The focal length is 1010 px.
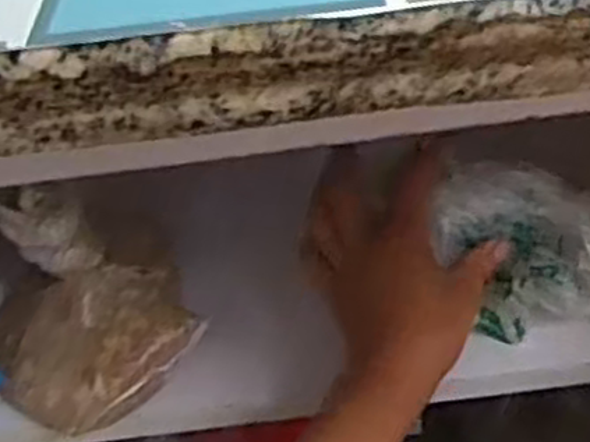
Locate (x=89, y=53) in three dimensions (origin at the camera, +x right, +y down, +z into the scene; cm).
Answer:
(-5.2, -4.4, 26.5)

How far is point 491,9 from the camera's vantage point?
0.826 feet

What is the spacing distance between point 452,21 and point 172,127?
0.09 metres

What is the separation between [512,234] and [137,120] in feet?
1.06

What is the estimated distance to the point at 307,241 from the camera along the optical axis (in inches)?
23.11

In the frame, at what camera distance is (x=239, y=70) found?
10.51 inches

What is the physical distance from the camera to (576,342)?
21.53 inches

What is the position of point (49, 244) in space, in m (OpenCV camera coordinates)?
(-0.131, 0.012, 0.566)

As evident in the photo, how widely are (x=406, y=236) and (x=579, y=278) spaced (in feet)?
0.33

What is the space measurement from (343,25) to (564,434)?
64.8cm

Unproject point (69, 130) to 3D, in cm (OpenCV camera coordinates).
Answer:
(-6.2, -2.6, 29.0)

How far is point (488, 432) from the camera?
83.4cm

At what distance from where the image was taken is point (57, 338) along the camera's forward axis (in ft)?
1.85

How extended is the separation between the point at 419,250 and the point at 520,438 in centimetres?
37.2

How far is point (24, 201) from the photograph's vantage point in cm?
57.0

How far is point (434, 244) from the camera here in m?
0.54

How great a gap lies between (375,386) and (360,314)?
48 millimetres

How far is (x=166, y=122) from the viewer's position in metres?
0.29
